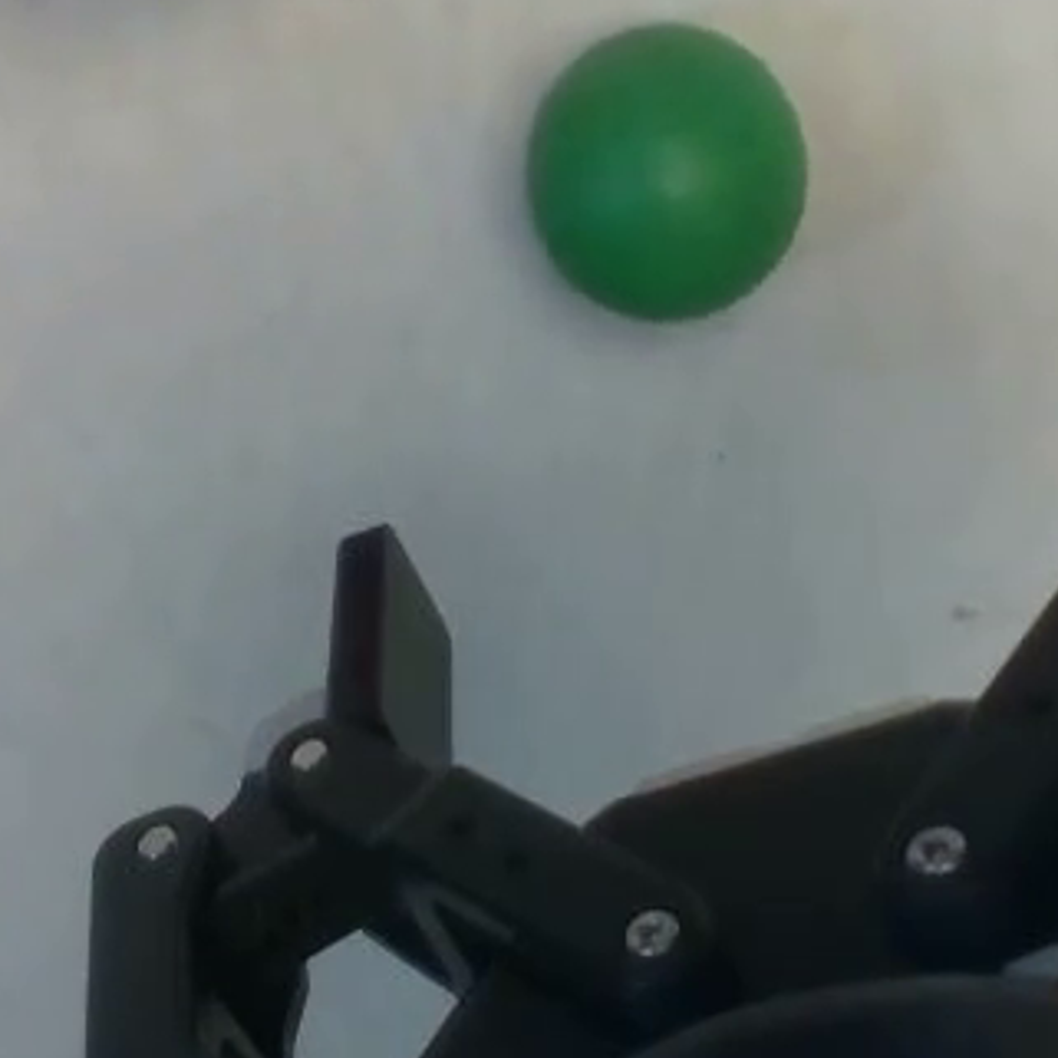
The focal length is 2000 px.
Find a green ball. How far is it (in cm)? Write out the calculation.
Pixel: (667, 173)
Endpoints: (665, 24), (665, 321)
Span in the image = 321 - 24 = 297 px
True span ≈ 4.3 cm
Distance = focal length · true span / span in the image = 2000 · 4.3 / 297 = 29.0 cm
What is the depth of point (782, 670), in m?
0.398
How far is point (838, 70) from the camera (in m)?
0.324
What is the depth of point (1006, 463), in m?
0.368
